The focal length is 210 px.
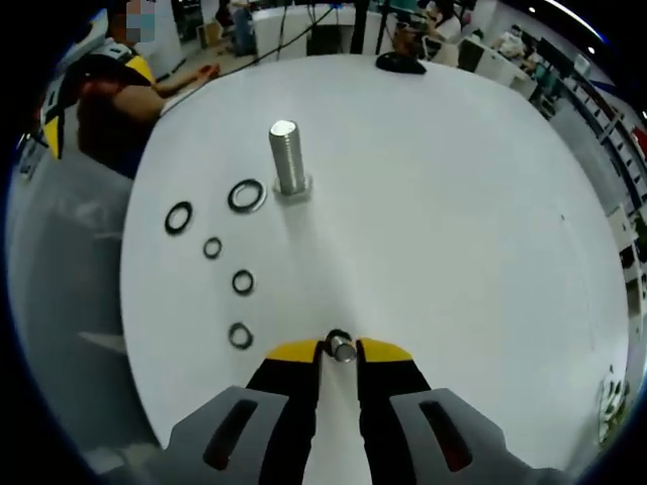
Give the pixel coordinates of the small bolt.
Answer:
[343, 349]

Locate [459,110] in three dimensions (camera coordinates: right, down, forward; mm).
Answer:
(215, -226, 256)

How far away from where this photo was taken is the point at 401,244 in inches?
6.34

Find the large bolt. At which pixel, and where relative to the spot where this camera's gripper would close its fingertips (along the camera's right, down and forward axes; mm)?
(287, 156), offset (-32, -120, 4)

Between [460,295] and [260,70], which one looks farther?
[260,70]

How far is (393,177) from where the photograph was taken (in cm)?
18.6

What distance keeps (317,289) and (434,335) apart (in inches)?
3.65

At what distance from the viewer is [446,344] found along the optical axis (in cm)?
13.2

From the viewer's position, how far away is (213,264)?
150 mm

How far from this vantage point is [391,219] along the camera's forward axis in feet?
0.553

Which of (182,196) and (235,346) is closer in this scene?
(235,346)

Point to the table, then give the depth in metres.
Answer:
[455, 201], 0.180 metres

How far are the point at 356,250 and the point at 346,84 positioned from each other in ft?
0.884

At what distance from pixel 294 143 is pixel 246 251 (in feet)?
0.283

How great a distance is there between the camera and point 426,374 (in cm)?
12.3

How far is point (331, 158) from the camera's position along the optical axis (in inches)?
7.58

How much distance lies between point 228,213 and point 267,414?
159 mm

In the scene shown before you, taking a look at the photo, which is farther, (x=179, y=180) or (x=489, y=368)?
(x=179, y=180)

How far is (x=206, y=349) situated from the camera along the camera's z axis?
0.412ft

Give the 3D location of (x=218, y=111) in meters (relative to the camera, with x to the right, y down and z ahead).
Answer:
(-0.159, -0.192, 0.231)
